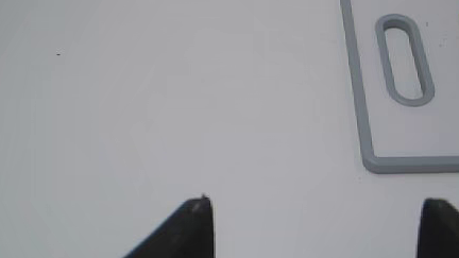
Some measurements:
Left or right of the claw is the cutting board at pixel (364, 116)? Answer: right
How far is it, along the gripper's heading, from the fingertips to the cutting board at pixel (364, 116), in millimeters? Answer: about 285 mm
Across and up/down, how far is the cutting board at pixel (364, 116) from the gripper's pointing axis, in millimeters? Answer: right 44 mm, then down 85 mm
